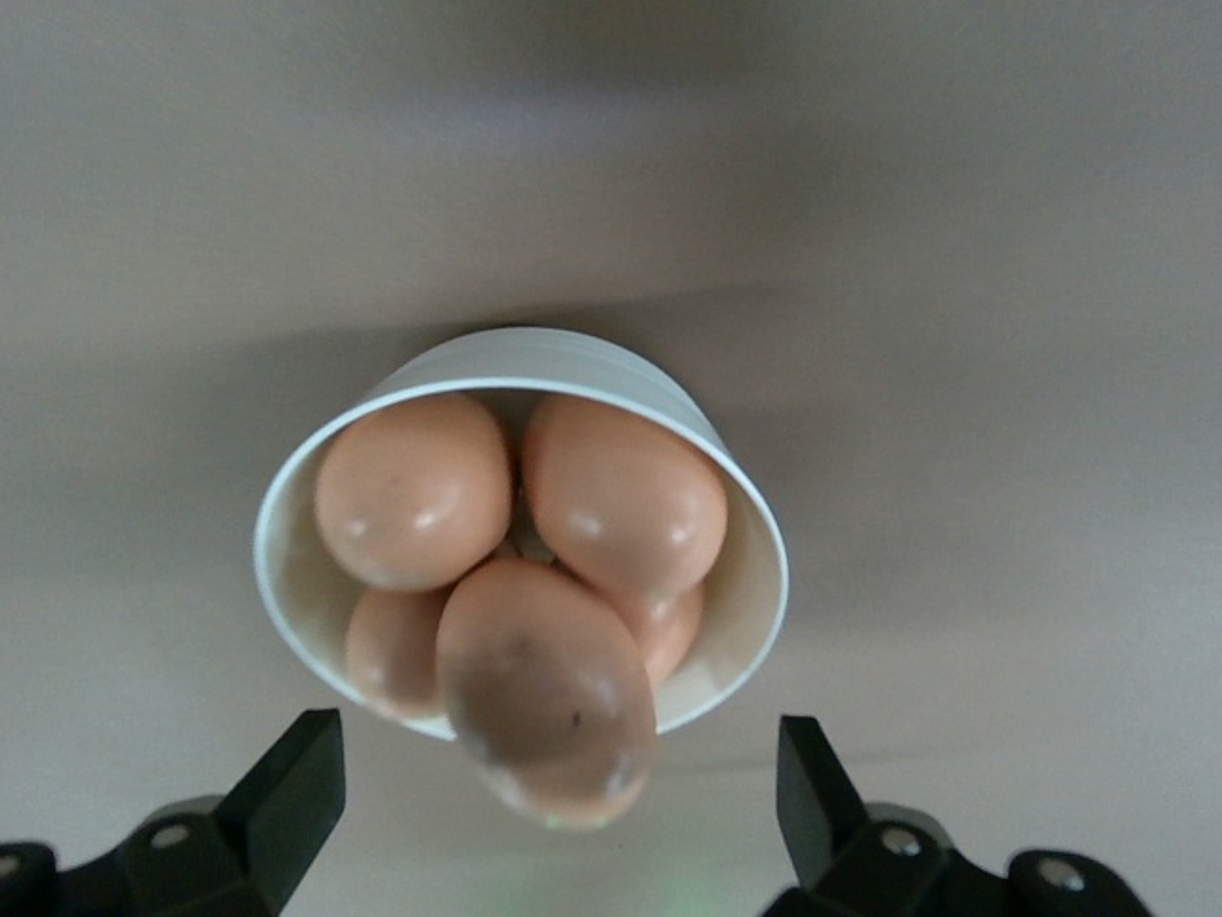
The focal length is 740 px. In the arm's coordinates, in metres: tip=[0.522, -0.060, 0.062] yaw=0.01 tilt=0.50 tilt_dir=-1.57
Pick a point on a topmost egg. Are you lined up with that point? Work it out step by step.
Topmost egg: at (543, 688)
Going straight down, the gripper lands at: (567, 730)
Gap right in the picture ≈ -0.003 m
Gap up in the picture ≈ 0.025 m
Picture right, in the arm's axes = (cos(yaw), sin(yaw)) = (cos(0.01), sin(0.01)) = (1.000, 0.010)
Picture up, in the arm's axes = (-sin(yaw), cos(yaw)) = (-0.010, 1.000)
Move = gap right × picture right + gap up × picture up = -0.003 × (1.000, 0.010) + 0.025 × (-0.010, 1.000) = (-0.003, 0.025) m
Goal = tip + move = (0.522, -0.060) + (-0.003, 0.025) = (0.519, -0.035) m
Distance to move = √((-0.003)² + 0.025²) = 0.025 m
Lined up (within 0.02 m)? 0.025 ≥ 0.02, so no
